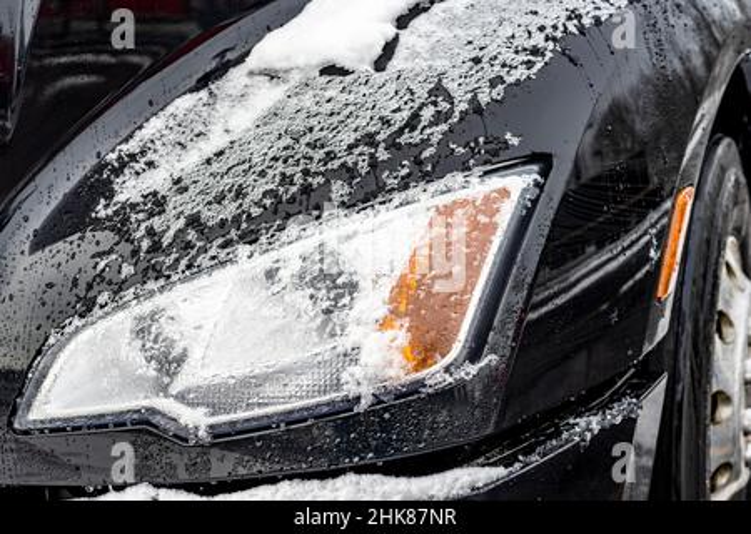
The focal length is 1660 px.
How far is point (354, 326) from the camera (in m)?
1.93
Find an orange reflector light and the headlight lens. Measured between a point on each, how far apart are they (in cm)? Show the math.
Orange reflector light: at (444, 277), depth ≈ 193.3 cm
Headlight lens: at (292, 316), depth ≈ 194.8 cm
Gap across the image ≈ 18.4 cm
Depth gap = 194.8 − 193.3 = 1.5 cm
Total distance = √(gap across the image² + depth gap²) = √(18.4² + 1.5²) = 18.5 cm
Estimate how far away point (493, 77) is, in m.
2.05
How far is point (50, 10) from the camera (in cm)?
233.6
